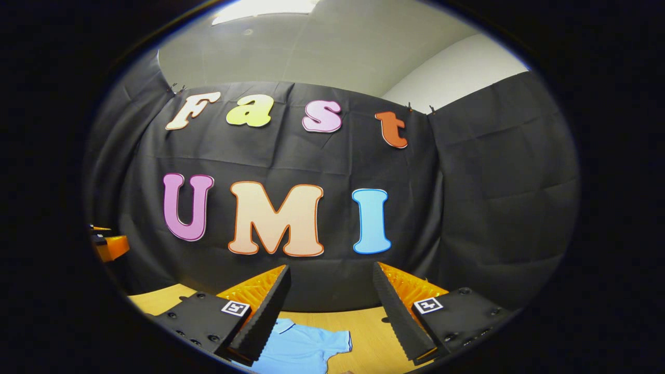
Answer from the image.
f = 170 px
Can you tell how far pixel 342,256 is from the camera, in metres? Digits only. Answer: 0.618
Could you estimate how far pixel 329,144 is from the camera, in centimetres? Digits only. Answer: 78.7
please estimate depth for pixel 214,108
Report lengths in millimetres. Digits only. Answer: 643
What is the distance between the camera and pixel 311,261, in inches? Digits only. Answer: 23.1
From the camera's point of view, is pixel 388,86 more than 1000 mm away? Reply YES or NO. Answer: YES
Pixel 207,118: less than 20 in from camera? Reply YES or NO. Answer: NO
